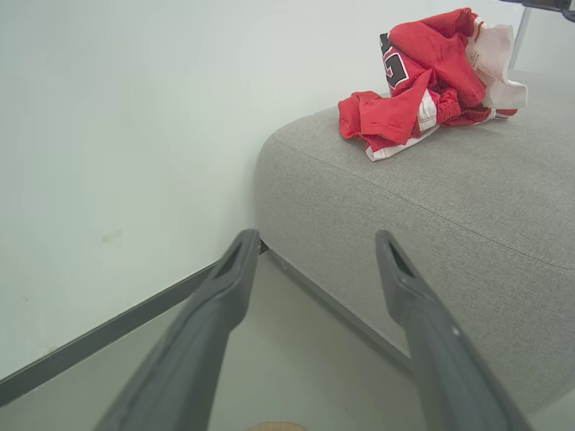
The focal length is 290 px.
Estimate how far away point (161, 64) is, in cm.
40.0
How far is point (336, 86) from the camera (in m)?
0.662
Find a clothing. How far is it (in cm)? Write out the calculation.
Position in the image: (445, 51)
Endpoints: (407, 22), (441, 125)
Size in pixels = sqrt((441 - 407)^2 + (125 - 22)^2) = 108 px
Real size ≈ 15.4 cm
Depth = focal length * real size / size in pixels = 290 * 15.4 / 108 = 41.4 cm
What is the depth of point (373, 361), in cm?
52.3
